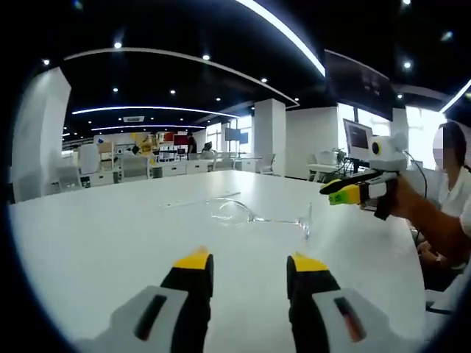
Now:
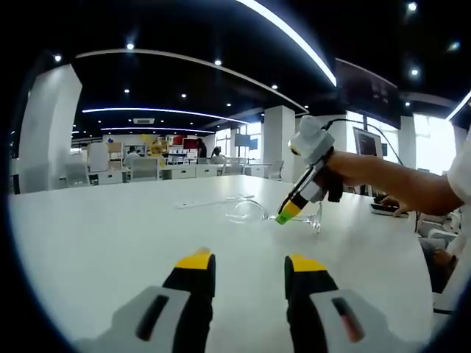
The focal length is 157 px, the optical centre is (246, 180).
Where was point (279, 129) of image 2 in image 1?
[269, 122]
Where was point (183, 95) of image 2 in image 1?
[172, 92]
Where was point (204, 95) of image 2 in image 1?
[193, 90]
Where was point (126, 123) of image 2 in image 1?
[117, 122]
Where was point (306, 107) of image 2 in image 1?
[296, 100]
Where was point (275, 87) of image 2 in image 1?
[265, 80]
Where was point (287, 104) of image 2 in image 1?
[277, 97]
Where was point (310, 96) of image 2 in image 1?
[300, 89]
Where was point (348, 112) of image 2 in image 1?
[339, 104]
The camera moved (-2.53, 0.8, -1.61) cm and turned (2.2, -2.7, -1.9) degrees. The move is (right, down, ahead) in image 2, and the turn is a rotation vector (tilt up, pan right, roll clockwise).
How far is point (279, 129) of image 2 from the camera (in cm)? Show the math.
Match in image 1: (269, 122)
Lens distortion: small
Without the rotation = (269, 122) rotated by (-2.2, 2.7, 1.9) degrees = (278, 129)
Parallax in x = 278 - 279 = -1 px, too small to triangulate
Estimated depth ≈ 437.6 cm
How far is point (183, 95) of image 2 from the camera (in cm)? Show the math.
Match in image 1: (172, 92)
Lens distortion: too large to triangulate
Estimated depth ≈ 370.5 cm
